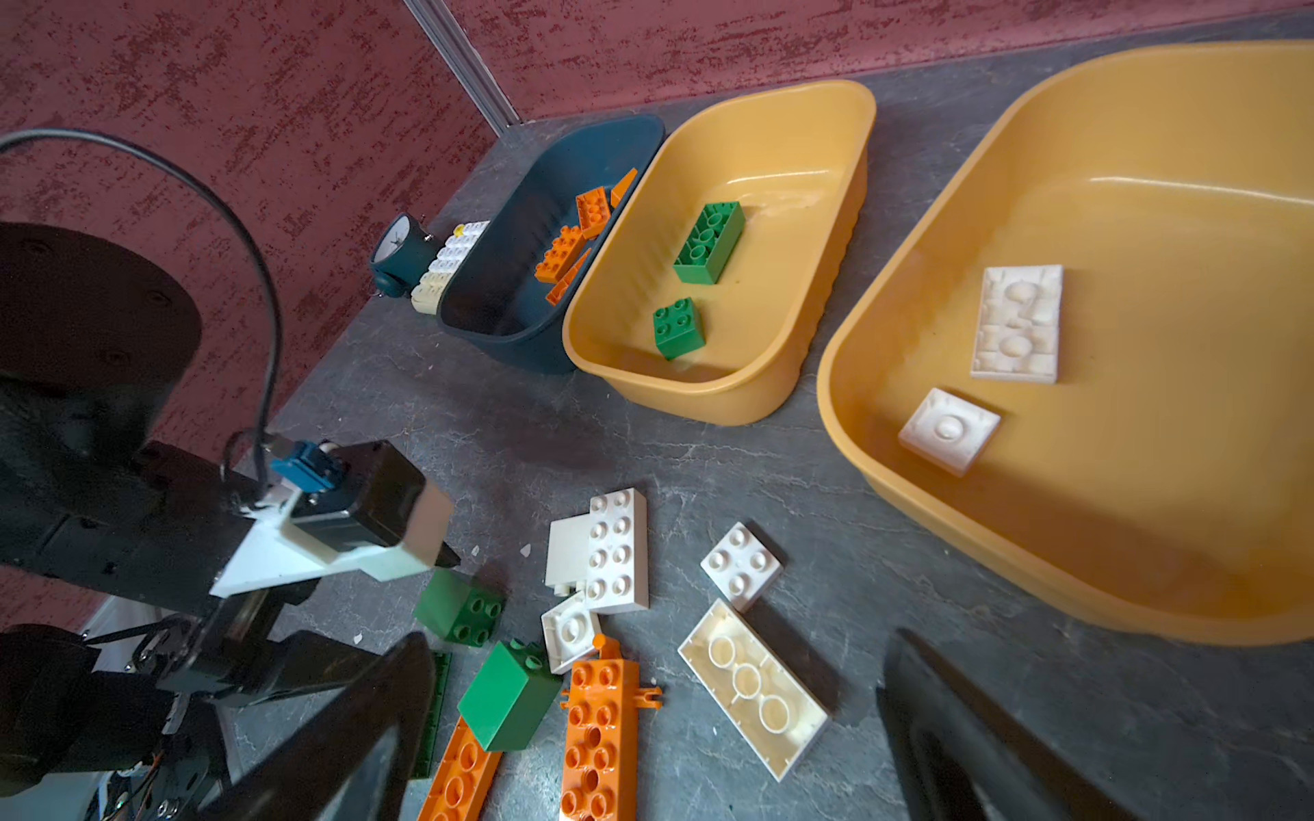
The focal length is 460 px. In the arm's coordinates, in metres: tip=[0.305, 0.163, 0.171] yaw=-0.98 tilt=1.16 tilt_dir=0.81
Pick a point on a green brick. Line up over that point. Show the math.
Green brick: pixel (508, 699)
Where the gripper would land: (791, 722)
Gap right in the image: about -0.144 m
Gap up in the image: about 0.011 m
Image right, in the arm's axes = (cos(yaw), sin(yaw)) = (cos(-0.98), sin(-0.98)) = (0.557, -0.830)
Image up, in the arm's axes = (-sin(yaw), cos(yaw)) = (0.830, 0.557)
Move = gap right * image right + gap up * image up = -0.144 * (0.557, -0.830) + 0.011 * (0.830, 0.557) = (-0.071, 0.126) m
Target = tip + move = (0.305, 0.163) + (-0.071, 0.126) = (0.234, 0.289) m
Distance to move = sqrt((-0.071)^2 + 0.126^2) = 0.145 m
Lined up already (within 0.02 m)? 0.145 >= 0.02, so no
